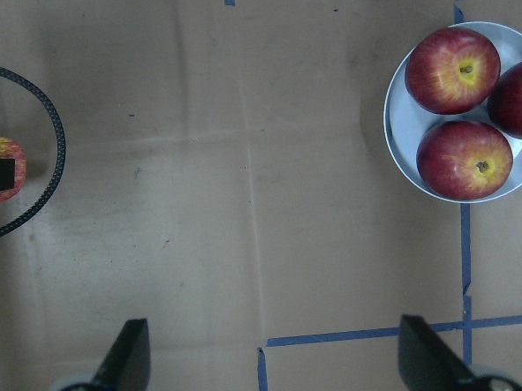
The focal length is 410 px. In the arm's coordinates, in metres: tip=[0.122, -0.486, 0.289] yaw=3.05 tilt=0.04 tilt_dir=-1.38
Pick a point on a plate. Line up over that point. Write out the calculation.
Plate: at (407, 121)
Spot straight below the gripper: (256, 216)
Offset right in the picture ≈ 0.160 m
Offset up in the picture ≈ 0.101 m
Picture right, in the arm's axes = (cos(yaw), sin(yaw)) = (cos(3.05), sin(3.05)) = (-0.996, 0.091)
Picture up, in the arm's axes = (-sin(yaw), cos(yaw)) = (-0.091, -0.996)
Move = offset right × picture right + offset up × picture up = 0.160 × (-0.996, 0.091) + 0.101 × (-0.091, -0.996) = (-0.169, -0.086) m
Target = tip + move = (0.122, -0.486) + (-0.169, -0.086) = (-0.047, -0.572) m
Distance to move = √((-0.169)² + (-0.086)²) = 0.190 m
Lined up before moving (within 0.02 m)? 0.190 ≥ 0.02, so no
